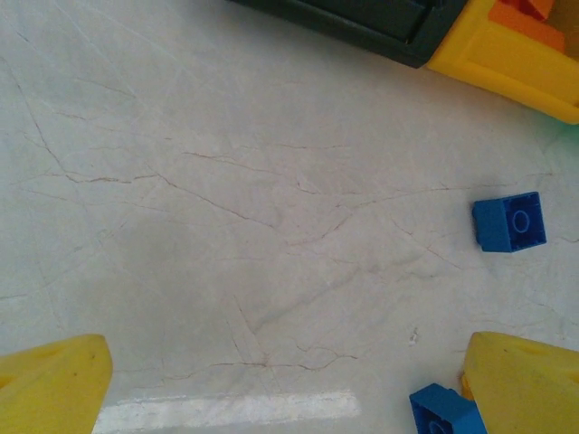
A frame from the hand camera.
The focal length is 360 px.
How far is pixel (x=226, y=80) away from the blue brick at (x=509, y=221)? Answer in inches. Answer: 7.0
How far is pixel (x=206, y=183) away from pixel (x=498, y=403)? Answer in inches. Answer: 5.3
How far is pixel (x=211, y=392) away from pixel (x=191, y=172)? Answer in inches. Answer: 4.0
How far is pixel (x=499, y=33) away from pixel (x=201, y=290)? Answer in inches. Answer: 7.4
